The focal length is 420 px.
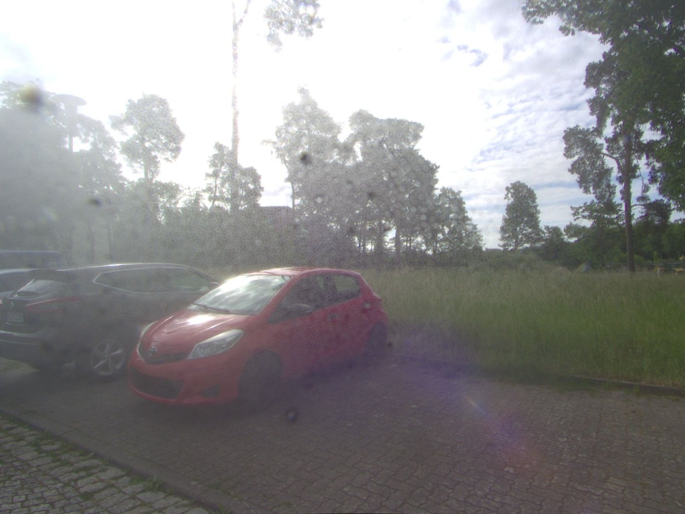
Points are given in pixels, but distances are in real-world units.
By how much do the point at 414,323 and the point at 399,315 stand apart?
15.3 inches

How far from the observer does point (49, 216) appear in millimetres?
42196

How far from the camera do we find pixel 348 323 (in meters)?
5.87

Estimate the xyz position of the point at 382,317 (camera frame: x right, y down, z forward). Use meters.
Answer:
(0.64, 0.94, 6.70)

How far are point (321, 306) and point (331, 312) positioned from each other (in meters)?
0.19

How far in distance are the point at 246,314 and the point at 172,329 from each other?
2.59ft

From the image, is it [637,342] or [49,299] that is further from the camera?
[637,342]

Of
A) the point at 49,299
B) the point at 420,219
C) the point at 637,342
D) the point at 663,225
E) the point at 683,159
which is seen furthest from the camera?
the point at 420,219

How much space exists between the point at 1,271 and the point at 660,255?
173 ft

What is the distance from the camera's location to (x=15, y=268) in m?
10.7

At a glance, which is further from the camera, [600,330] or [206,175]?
[206,175]

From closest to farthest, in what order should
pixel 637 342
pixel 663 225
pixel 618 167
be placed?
pixel 637 342 < pixel 663 225 < pixel 618 167

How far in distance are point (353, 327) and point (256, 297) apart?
1628 mm

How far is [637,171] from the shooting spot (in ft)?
128

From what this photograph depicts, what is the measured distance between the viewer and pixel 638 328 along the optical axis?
5.86 meters

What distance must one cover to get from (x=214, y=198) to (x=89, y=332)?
228ft

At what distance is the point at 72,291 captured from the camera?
5550 millimetres

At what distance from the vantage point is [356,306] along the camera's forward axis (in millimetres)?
6113

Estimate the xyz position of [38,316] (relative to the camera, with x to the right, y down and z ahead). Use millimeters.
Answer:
(-3814, 717, 5365)

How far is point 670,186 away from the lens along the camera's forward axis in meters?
24.6

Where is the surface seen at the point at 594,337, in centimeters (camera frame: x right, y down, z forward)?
(379, 117, 621)

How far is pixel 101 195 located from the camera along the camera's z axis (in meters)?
70.9
